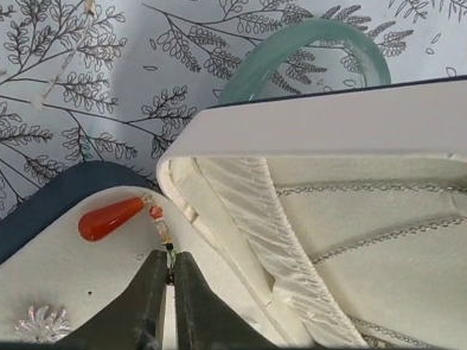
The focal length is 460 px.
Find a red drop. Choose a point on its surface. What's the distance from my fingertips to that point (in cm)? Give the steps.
Where the fingertips would meet: at (164, 260), depth: about 14.9 cm
Red drop: at (97, 223), depth: about 14.1 cm
Forward = object depth - fingertip depth = 14.1 - 14.9 = -0.8 cm
Right of the fingertips: about -2.0 cm
Down from the fingertips: about -1.2 cm
Distance = sqrt(forward^2 + right^2 + down^2) = sqrt((-0.8)^2 + (-2.0)^2 + (-1.2)^2) = 2.5 cm
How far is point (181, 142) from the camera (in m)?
0.128
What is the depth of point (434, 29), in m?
0.190
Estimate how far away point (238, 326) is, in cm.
8.6
